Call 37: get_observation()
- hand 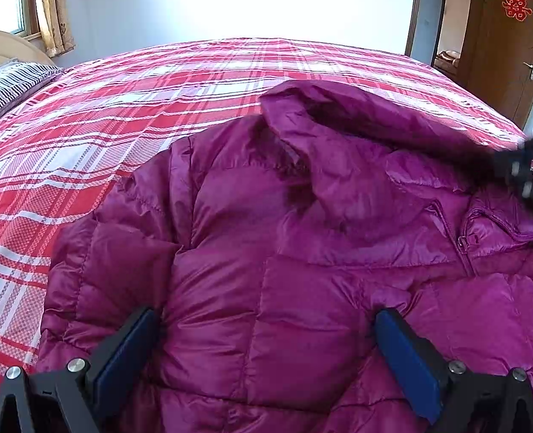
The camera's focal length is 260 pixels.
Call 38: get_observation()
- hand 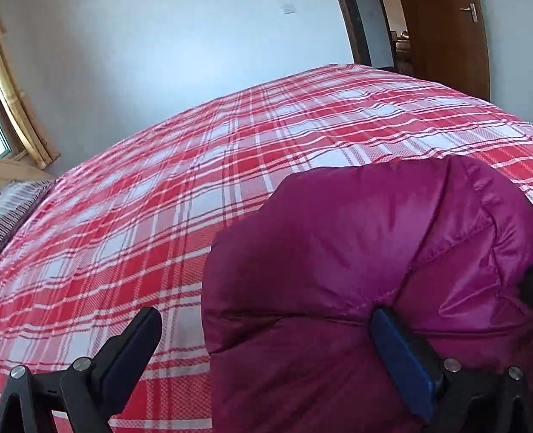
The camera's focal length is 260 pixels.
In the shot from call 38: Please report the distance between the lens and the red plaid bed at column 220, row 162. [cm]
41.8
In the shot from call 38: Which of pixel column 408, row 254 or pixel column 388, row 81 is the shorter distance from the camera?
pixel column 408, row 254
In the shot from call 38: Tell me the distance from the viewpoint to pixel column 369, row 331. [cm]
10.0
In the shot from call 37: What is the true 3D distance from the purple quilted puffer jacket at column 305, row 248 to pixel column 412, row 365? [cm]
7.0
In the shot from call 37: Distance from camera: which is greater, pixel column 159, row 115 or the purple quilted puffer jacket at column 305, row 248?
pixel column 159, row 115
